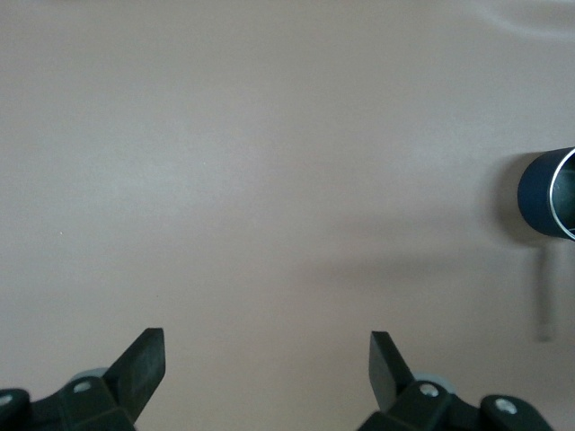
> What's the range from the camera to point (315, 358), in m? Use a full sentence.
From the viewpoint of this photo, point (315, 358) is 0.644 meters away.
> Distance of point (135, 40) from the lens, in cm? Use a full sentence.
From the viewpoint of this photo, point (135, 40) is 61.2 centimeters away.
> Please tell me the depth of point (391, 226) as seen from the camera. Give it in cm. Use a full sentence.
In camera coordinates, point (391, 226) has a depth of 63.4 centimeters.
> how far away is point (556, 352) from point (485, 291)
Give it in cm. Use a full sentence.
The distance from point (485, 291) to point (556, 352) is 18.0 centimeters.
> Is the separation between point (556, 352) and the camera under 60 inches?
Yes
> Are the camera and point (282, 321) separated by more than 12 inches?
Yes
